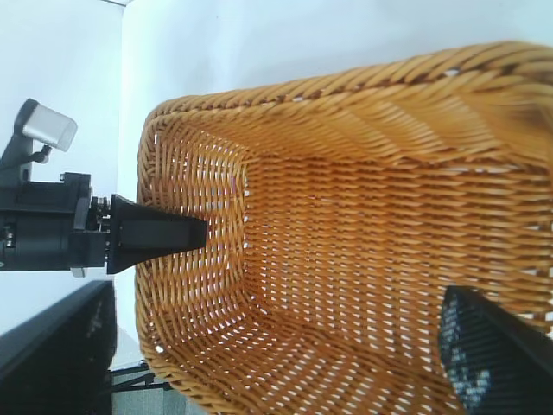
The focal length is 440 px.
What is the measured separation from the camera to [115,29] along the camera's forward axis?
753 mm

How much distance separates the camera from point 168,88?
0.606 metres

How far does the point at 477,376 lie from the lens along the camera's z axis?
0.339ft

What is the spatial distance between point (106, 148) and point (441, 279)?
2.097ft

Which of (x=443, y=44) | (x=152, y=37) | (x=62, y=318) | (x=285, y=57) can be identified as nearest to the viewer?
(x=62, y=318)

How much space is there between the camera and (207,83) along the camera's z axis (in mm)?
533

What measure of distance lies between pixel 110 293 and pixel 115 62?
731mm

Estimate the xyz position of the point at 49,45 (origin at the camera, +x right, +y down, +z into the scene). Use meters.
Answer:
(-0.356, -0.236, 0.694)

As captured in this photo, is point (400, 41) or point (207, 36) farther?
point (207, 36)

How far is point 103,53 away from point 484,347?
2.555 ft

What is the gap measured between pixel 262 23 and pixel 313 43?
0.274 feet

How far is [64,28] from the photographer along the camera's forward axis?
70.4 centimetres

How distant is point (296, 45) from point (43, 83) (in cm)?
47.5

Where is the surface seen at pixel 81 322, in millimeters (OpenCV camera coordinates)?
(-44, 28, 100)

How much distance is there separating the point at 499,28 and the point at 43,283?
764 mm

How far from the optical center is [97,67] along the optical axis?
0.742 m

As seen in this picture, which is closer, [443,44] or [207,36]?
[443,44]

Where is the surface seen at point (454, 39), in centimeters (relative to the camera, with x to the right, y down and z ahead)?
(11.9, -10.7, 30.2)

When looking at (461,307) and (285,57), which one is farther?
(285,57)

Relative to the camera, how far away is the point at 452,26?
0.998ft

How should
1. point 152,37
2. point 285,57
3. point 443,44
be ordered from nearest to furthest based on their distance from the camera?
point 443,44 → point 285,57 → point 152,37

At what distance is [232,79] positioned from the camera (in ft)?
1.626

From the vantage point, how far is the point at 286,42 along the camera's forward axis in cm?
42.7
